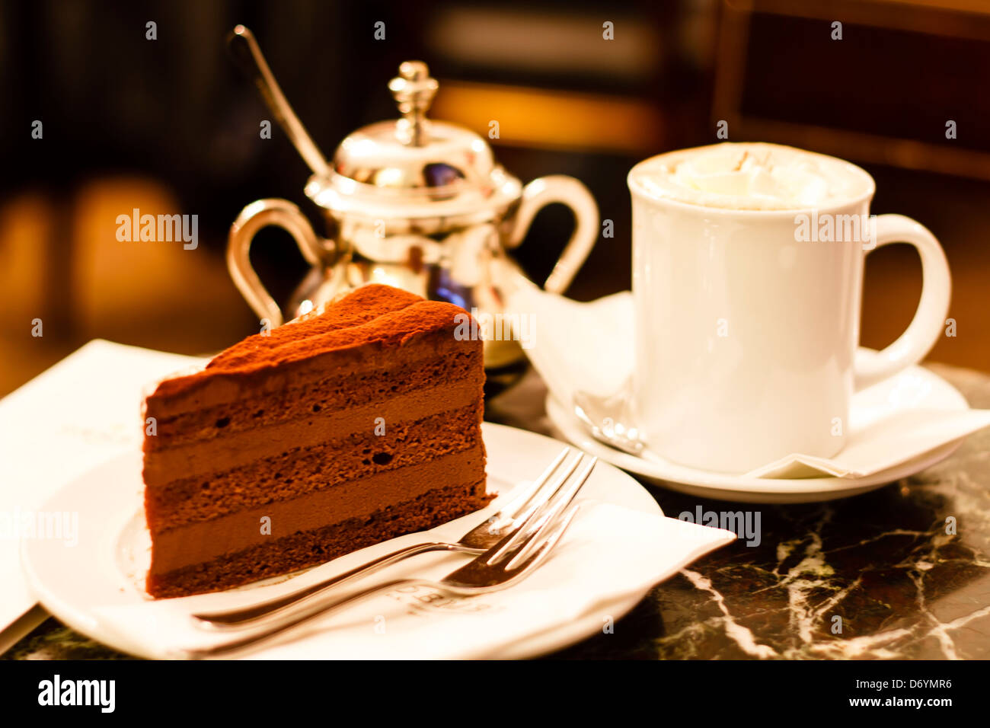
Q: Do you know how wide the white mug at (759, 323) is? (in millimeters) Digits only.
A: 108
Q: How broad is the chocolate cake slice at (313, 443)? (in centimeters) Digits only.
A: 7.0
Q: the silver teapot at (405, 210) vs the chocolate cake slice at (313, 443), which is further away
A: silver teapot
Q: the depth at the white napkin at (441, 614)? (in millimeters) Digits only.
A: 421
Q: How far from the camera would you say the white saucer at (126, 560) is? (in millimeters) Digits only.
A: 449
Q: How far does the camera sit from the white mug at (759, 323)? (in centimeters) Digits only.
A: 48.6
